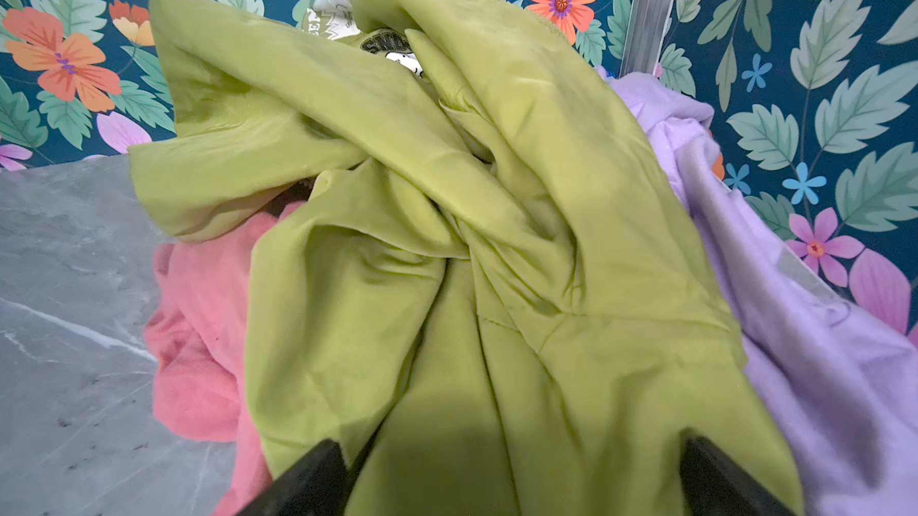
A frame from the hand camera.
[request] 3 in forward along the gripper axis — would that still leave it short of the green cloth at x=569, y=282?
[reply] no
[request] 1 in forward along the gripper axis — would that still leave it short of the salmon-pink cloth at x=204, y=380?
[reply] yes
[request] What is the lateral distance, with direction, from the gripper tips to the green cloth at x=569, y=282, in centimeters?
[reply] right: 2.2 cm
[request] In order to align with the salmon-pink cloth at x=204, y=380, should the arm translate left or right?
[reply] left
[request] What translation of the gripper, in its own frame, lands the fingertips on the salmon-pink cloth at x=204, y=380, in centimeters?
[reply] left: 15.2 cm, down: 4.1 cm and forward: 6.8 cm
